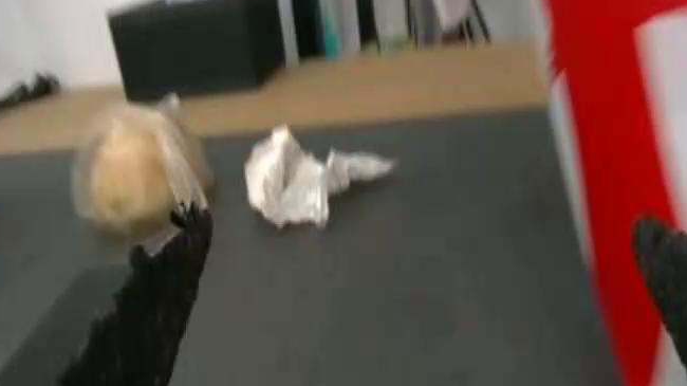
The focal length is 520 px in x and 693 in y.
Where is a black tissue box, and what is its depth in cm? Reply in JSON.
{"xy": [208, 44], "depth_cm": 68.8}
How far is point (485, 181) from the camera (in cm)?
40.2
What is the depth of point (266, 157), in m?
0.41
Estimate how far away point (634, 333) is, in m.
0.18
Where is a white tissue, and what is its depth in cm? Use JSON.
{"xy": [290, 184], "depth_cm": 39.5}
